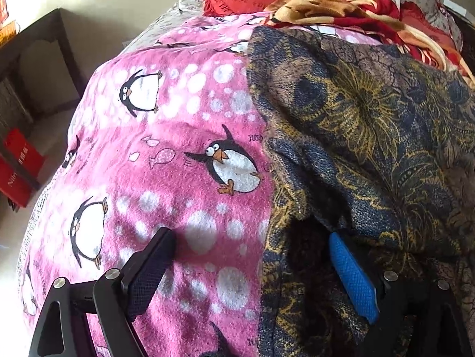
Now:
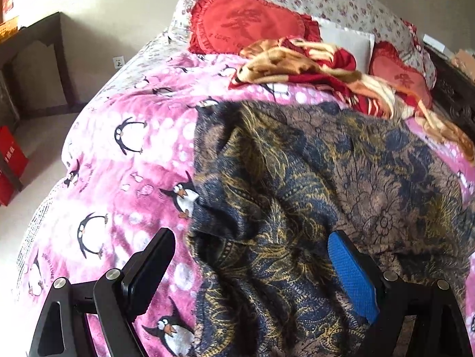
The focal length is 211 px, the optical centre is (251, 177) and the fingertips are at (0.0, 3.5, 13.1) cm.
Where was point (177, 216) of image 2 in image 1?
[217, 191]
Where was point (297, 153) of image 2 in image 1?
[379, 95]
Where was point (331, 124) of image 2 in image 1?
[400, 65]
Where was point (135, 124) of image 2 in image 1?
[147, 77]
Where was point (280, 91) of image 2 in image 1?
[328, 33]
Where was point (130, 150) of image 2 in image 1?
[141, 110]
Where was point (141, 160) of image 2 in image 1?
[156, 120]
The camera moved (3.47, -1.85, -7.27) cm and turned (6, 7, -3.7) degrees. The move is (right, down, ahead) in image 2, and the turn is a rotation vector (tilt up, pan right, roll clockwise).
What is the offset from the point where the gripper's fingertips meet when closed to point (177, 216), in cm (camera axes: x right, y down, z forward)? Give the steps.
In image 1: (217, 191)
Lens distortion: too large to triangulate
Estimated depth ~ 19.5 cm
Right of the camera ~ -7.2 cm
Down from the camera ~ 3.8 cm
From the fingertips = (right, down, depth) - fingertips = (-7.2, 3.8, 19.5) - (0.0, 3.5, 13.1) = (-7.2, 0.3, 6.4) cm
Between the fingers? no
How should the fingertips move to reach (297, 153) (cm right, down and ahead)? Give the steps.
In image 1: (379, 95)
Lens distortion: too large to triangulate
Estimated depth ~ 23.7 cm
Right of the camera ~ 5.3 cm
Down from the camera ~ -2.8 cm
From the fingertips = (right, down, depth) - fingertips = (5.3, -2.8, 23.7) - (0.0, 3.5, 13.1) = (5.3, -6.3, 10.6) cm
Between the fingers? no
